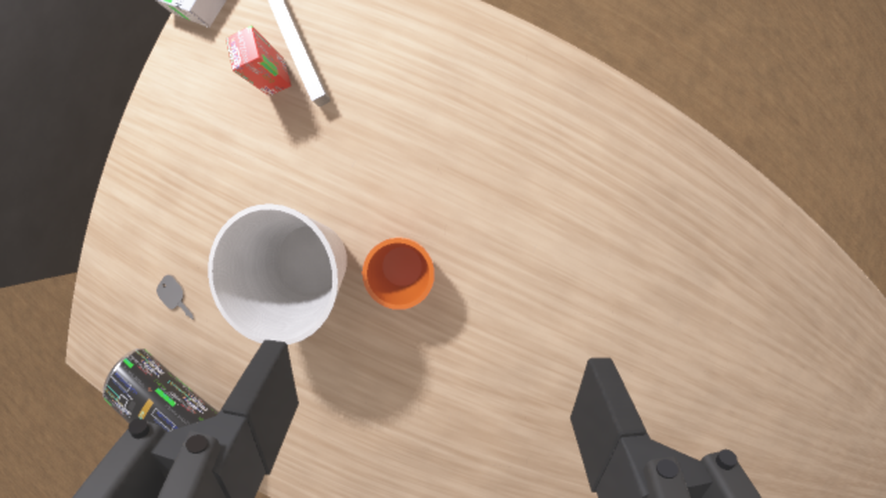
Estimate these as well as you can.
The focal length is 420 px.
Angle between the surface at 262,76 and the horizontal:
90 deg
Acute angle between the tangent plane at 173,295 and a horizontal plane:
0 deg
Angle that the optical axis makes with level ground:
85 deg
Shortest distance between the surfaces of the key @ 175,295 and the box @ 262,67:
18 cm
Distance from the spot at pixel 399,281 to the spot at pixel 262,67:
19 cm
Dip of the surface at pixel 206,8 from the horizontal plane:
90 deg
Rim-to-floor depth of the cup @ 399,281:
4 cm
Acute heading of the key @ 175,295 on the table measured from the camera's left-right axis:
45 deg
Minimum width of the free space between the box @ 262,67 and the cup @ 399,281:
15 cm
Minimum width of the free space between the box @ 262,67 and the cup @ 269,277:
10 cm
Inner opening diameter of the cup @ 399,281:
4 cm
